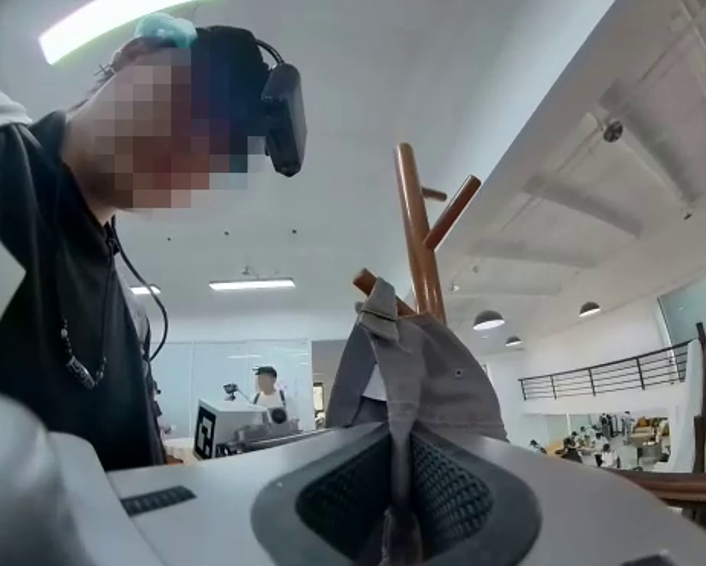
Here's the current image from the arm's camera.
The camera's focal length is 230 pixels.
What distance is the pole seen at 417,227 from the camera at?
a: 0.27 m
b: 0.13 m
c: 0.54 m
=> a
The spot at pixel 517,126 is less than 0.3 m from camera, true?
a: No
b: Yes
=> a
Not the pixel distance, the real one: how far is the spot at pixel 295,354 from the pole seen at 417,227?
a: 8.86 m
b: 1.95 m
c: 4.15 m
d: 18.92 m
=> c
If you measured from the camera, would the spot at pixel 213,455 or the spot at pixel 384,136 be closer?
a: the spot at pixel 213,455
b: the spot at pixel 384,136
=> a
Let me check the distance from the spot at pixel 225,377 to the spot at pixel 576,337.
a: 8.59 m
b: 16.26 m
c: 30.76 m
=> a
